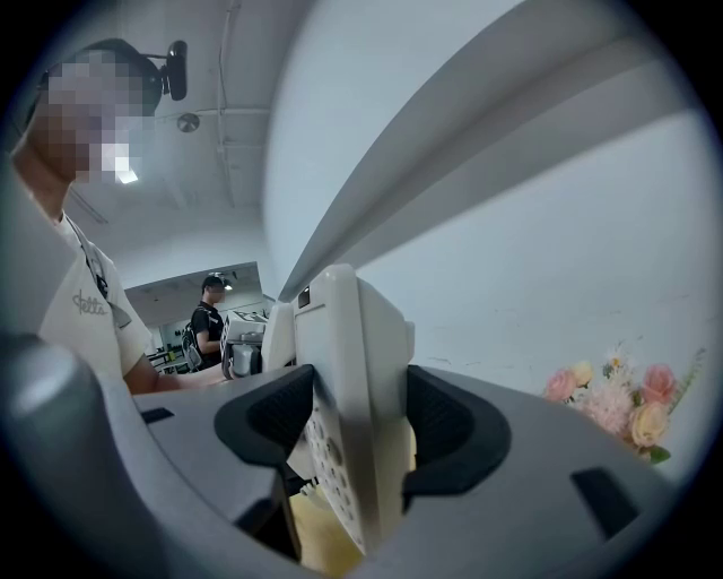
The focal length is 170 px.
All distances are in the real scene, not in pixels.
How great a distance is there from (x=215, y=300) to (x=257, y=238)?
1579 millimetres

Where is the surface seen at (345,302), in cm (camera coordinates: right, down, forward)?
(-0.7, 0.8, 7.7)

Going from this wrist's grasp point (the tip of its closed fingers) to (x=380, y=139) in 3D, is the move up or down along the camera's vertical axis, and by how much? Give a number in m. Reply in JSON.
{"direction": "up", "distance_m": 0.322}

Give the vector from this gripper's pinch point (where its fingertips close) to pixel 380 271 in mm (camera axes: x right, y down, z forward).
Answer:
(73, -101, 486)

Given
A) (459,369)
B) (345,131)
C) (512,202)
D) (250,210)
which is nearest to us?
(512,202)

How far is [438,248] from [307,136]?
24.51 inches

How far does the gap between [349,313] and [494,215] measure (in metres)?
0.36

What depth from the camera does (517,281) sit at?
256 millimetres

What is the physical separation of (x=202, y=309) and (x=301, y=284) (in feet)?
3.05

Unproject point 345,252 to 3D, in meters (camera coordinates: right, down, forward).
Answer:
(-0.074, -0.150, 0.769)

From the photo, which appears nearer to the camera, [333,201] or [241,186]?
[333,201]

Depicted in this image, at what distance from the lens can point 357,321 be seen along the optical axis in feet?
0.25

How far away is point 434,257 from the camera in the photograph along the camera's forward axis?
15.98 inches

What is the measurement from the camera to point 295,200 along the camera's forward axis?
0.73m

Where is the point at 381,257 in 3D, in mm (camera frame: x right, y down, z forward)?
(68, -96, 573)

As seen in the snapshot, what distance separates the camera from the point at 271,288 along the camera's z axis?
8.193ft

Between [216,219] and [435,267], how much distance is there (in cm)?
329.2

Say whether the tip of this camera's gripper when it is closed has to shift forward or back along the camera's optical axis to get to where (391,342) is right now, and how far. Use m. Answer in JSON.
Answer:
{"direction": "back", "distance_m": 0.021}

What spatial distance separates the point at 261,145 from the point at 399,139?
88.42 inches

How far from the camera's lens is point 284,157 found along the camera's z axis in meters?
0.83

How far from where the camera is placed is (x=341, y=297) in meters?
0.08

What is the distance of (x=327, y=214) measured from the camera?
0.49 m

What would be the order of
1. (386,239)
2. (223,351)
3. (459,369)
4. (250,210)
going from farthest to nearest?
1. (250,210)
2. (386,239)
3. (459,369)
4. (223,351)

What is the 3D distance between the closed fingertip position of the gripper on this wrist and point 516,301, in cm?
34.6

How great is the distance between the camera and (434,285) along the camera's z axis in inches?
16.60

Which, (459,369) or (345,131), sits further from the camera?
(459,369)
